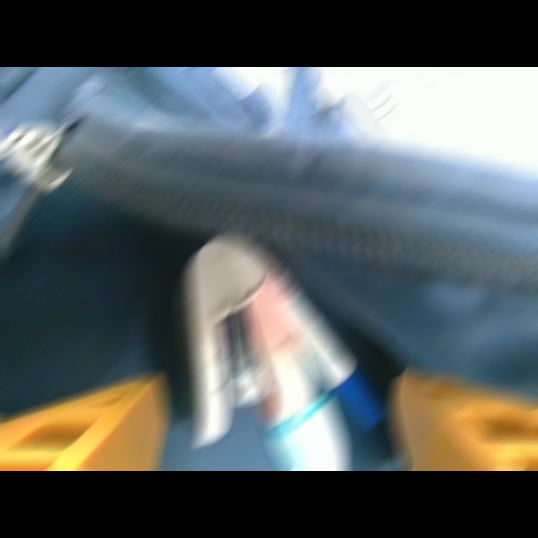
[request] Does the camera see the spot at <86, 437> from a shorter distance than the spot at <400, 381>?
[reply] yes
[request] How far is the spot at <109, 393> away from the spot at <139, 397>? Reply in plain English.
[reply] They're about 7 millimetres apart.
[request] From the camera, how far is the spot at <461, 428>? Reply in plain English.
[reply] That's 64 millimetres.
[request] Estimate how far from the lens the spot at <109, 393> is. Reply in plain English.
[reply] The spot at <109, 393> sits about 83 millimetres away.
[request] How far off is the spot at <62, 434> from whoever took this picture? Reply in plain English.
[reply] The spot at <62, 434> sits about 74 millimetres away.
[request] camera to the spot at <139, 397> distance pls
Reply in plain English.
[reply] About 81 millimetres from the camera.
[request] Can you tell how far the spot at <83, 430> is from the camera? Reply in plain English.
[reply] It's roughly 73 millimetres from the lens.
